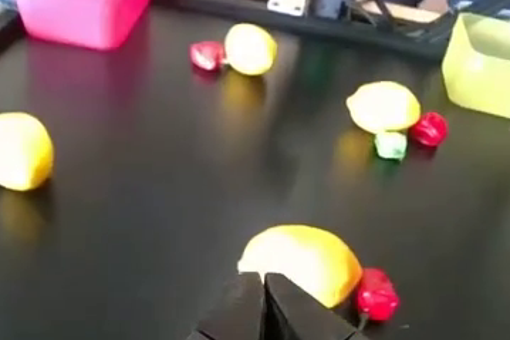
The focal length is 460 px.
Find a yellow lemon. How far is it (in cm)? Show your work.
Position in the image: (384, 105)
Edges: (349, 110), (418, 102)
Apparent span = √((418 − 349)² + (110 − 102)²) = 69 px
True span ≈ 6.7 cm
Depth = focal length × true span / apparent span = 460 × 6.7 / 69 = 44.7 cm
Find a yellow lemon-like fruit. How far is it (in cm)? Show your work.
Position in the image: (299, 252)
Edges: (253, 239), (357, 281)
Apparent span = √((357 − 253)² + (281 − 239)²) = 112 px
True span ≈ 7.1 cm
Depth = focal length × true span / apparent span = 460 × 7.1 / 112 = 29.2 cm
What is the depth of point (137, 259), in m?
0.33
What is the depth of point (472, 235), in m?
0.39
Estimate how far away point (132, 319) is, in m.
0.30
